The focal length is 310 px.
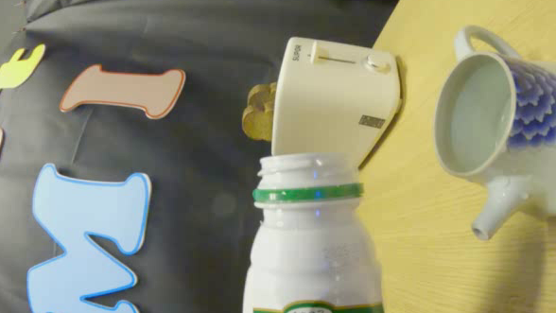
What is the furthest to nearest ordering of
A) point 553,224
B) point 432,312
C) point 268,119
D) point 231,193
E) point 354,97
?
point 231,193, point 268,119, point 354,97, point 432,312, point 553,224

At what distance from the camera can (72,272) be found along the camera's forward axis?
457mm

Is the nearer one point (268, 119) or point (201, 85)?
point (268, 119)

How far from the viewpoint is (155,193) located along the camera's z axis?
54.9 cm

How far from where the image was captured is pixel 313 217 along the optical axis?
0.318 feet

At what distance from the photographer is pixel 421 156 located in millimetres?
355

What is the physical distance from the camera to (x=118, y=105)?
629 mm

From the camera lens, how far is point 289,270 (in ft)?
0.297

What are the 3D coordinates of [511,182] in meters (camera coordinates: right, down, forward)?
(0.127, 0.012, 0.132)

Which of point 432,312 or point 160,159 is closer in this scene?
point 432,312

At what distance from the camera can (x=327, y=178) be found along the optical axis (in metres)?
0.099

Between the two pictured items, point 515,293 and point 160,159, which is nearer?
point 515,293

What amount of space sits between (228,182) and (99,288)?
35.1cm

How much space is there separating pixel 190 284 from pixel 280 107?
0.371 meters

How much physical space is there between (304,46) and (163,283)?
19.58 inches

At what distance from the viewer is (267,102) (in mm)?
485

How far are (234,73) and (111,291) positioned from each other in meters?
0.589

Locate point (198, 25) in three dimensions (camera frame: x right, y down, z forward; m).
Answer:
(-0.229, -0.414, 0.751)

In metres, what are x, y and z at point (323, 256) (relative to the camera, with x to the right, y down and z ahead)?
(0.014, 0.036, 0.091)

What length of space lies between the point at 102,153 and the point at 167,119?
6.46 inches

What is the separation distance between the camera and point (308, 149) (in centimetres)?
50.3

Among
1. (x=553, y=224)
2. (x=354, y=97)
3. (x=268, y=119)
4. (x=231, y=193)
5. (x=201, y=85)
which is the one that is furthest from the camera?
(x=201, y=85)

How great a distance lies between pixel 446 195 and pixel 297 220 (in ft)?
0.817
